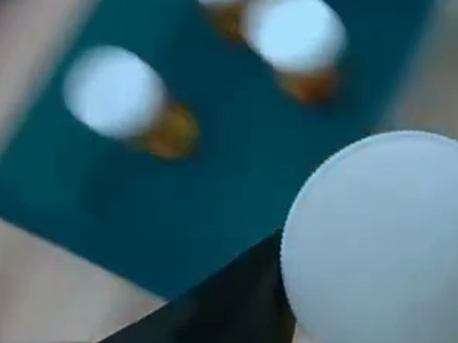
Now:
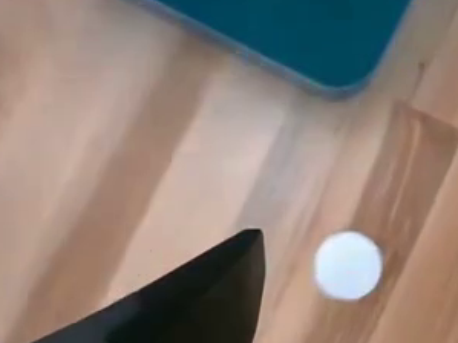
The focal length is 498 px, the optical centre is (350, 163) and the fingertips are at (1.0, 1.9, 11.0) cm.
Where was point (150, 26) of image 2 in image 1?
[108, 290]
